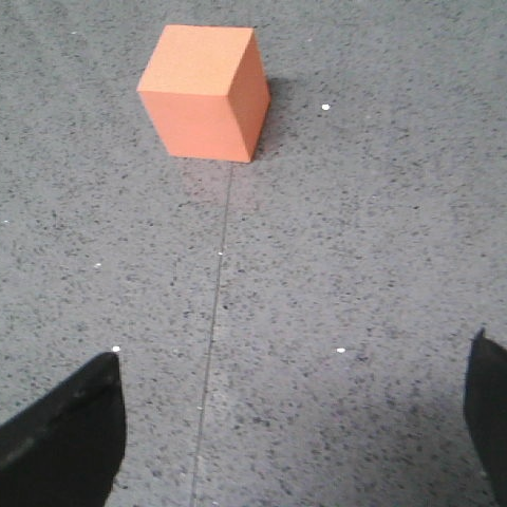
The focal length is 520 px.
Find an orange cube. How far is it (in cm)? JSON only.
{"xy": [202, 87], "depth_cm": 31.1}
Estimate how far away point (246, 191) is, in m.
0.344
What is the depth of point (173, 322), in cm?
30.2
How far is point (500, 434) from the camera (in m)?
0.100
